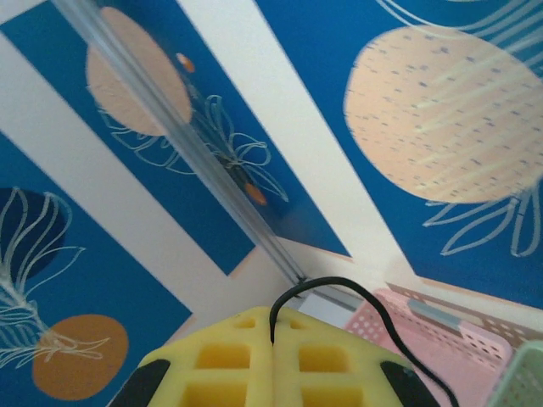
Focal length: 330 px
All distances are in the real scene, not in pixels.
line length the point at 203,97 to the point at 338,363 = 51.6 cm
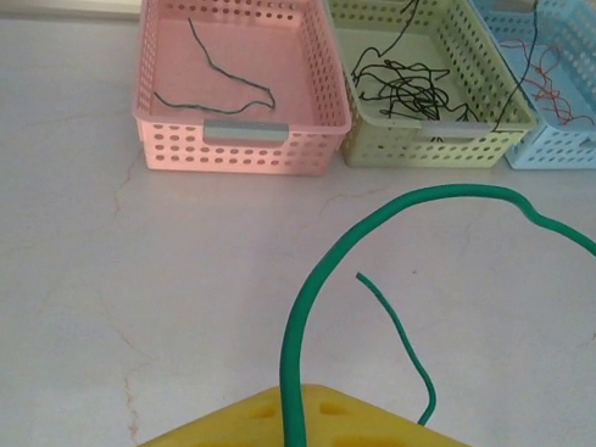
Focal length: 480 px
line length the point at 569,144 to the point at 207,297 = 45.4 cm
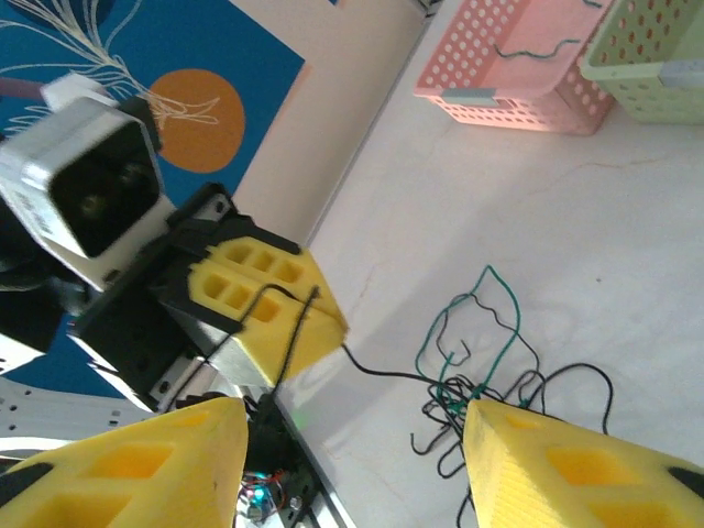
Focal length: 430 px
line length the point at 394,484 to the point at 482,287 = 20.8 cm
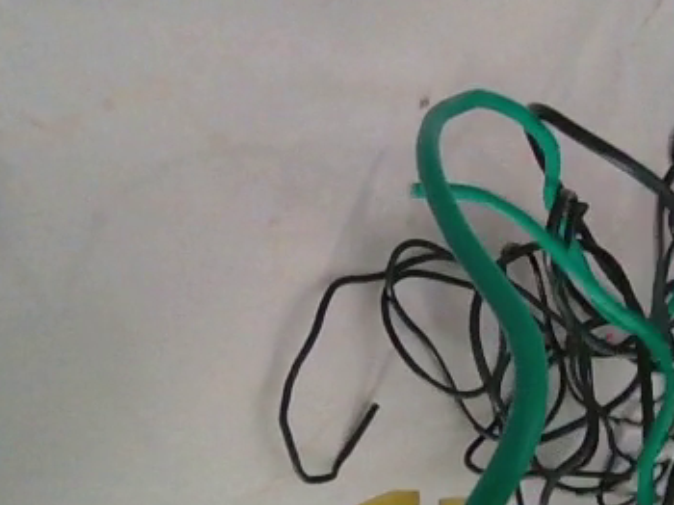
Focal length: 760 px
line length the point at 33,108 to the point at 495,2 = 11.6 cm
